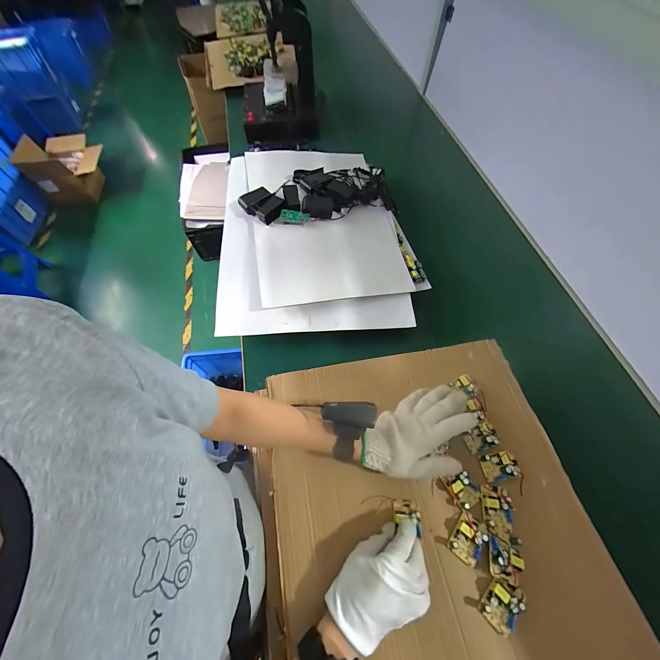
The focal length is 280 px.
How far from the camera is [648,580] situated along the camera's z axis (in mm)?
519

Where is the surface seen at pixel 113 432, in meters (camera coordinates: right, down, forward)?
(-0.152, 0.071, 0.199)

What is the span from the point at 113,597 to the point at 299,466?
10.57 inches

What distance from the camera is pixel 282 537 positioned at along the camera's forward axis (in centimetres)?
38.7

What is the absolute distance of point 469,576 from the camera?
0.449 m

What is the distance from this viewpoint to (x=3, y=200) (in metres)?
1.596

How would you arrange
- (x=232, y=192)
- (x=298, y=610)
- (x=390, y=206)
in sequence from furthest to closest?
(x=232, y=192)
(x=390, y=206)
(x=298, y=610)

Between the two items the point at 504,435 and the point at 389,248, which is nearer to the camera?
the point at 504,435

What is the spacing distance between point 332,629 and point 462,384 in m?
0.353

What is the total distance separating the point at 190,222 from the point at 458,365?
1.558 metres

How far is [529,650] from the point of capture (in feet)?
1.215

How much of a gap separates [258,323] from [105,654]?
18.67 inches

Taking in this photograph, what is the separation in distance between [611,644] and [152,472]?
56.9cm

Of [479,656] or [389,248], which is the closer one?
[479,656]

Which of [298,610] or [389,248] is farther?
[389,248]

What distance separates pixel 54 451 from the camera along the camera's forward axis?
16.5 cm

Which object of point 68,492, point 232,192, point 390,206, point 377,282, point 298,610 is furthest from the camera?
point 232,192

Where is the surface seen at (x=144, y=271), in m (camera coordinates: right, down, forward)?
(-1.151, -0.364, 1.761)

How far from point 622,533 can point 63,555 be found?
2.914 ft

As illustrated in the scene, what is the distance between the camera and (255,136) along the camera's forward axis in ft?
3.220

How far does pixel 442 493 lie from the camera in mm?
399

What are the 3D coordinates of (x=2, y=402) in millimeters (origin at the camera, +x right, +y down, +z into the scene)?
(-181, 40, 157)

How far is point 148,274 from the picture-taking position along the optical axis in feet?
5.714
